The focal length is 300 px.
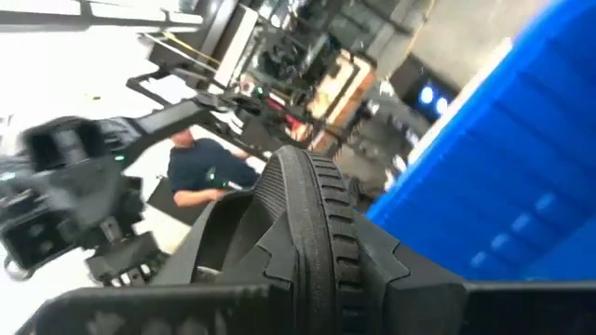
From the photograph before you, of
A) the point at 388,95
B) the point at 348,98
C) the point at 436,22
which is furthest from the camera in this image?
the point at 436,22

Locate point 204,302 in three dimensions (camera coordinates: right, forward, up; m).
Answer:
(-0.011, 0.035, -0.016)

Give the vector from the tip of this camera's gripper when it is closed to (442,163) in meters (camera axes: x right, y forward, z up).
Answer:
(0.141, 0.202, 0.021)

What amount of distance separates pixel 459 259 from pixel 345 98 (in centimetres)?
129.0

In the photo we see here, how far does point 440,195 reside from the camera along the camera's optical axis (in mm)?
328

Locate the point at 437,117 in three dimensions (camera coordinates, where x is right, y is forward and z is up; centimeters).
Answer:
(83.2, 178.2, 28.4)

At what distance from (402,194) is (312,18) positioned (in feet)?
14.84

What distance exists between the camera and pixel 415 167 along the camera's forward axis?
0.32 m

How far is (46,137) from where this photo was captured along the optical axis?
0.24 meters

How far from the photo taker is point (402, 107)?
169.5 cm

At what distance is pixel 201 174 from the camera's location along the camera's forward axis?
6.270ft

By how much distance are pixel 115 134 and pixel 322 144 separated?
125.8cm

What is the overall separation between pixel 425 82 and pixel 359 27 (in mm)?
2957

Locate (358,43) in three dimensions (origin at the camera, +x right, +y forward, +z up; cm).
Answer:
(91.1, 437.8, 177.5)

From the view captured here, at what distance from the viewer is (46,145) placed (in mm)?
242

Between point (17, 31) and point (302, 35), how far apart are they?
348.6cm

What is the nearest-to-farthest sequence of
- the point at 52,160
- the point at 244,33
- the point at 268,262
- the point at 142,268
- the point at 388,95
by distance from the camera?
the point at 268,262
the point at 52,160
the point at 142,268
the point at 388,95
the point at 244,33

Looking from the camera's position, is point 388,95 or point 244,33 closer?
point 388,95

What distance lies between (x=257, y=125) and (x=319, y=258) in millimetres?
515

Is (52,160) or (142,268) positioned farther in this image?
(142,268)

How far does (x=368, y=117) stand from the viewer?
2461mm

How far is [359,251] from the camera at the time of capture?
7.5cm

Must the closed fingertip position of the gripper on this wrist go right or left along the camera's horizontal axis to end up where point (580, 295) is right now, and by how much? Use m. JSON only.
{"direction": "right", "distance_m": 0.024}

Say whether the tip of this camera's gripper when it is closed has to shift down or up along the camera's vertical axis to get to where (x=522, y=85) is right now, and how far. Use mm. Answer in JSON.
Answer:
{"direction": "up", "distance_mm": 92}

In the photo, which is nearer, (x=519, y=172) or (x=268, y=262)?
(x=268, y=262)

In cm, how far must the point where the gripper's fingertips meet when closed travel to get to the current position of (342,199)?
2.4

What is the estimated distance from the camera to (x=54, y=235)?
10.55 inches
